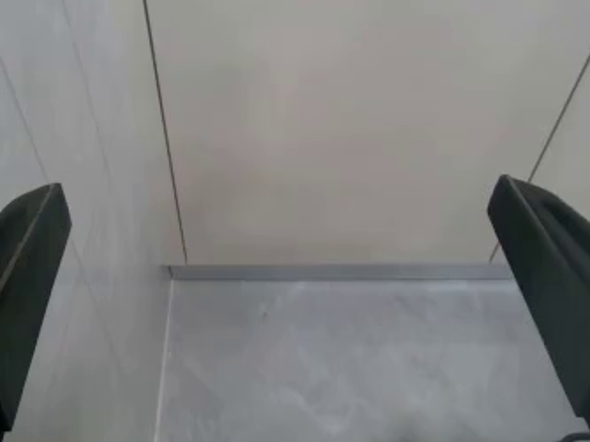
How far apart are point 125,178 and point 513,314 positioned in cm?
60.3

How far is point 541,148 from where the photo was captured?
635 millimetres

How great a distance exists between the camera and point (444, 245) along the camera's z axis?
2.477 feet

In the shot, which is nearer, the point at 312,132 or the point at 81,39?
the point at 81,39

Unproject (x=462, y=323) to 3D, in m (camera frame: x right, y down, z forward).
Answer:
(0.236, 0.146, 0.843)

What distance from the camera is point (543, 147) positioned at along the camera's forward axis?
2.077 ft

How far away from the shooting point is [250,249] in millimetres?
717

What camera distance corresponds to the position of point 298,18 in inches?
18.55

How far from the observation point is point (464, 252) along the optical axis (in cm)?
77.4

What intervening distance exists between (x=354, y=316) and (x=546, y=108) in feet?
1.26

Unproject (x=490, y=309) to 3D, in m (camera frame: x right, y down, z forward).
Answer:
(0.280, 0.128, 0.859)

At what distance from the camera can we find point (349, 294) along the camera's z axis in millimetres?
859

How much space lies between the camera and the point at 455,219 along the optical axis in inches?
28.12

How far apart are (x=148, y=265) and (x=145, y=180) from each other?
105 millimetres

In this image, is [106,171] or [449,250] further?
[449,250]

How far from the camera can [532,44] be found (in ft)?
1.73

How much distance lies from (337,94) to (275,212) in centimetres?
17.5

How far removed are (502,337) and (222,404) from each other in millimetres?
402

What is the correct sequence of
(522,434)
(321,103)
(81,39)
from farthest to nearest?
(522,434) > (321,103) > (81,39)

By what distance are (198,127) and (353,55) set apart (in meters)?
0.16

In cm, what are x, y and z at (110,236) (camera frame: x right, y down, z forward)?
(-16.1, 1.3, 48.3)

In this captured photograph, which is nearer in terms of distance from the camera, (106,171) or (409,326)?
(106,171)

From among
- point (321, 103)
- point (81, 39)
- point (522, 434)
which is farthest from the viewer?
point (522, 434)
